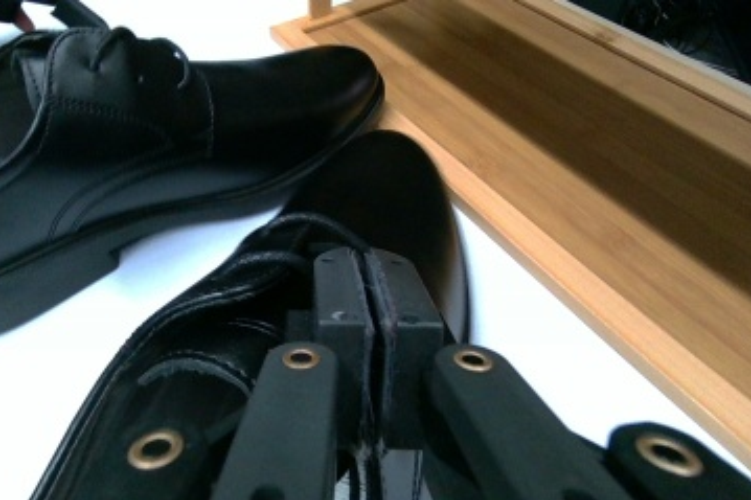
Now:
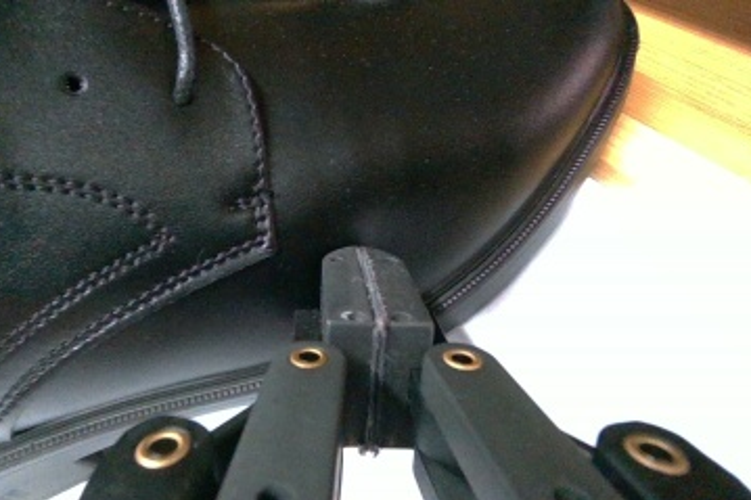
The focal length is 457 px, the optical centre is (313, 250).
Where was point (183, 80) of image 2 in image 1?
moved
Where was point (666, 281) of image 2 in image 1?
[551, 322]
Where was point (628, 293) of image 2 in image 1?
[532, 329]
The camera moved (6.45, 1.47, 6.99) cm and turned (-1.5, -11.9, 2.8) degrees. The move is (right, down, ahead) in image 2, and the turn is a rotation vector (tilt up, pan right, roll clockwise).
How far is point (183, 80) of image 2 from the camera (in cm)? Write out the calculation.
In image 1: it moved, so can't triangulate
Estimated depth ~ 9.9 cm
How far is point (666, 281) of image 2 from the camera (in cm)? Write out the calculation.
In image 1: (551, 322)
Lens distortion: small
Without the rotation = (551, 322) rotated by (1.5, 11.9, -2.8) degrees = (691, 304)
Parallax in x = 691 - 666 = 25 px
Pixels from centre = 691 - 313 = 378 px
Depth = (focal length * move right - pixels from centre * move ahead) / parallax = (457 * 6.45 - 378 * 6.99) / 25 = (2947.65 - 2642.22) / 25 = 305.43 / 25 = 12.2 cm
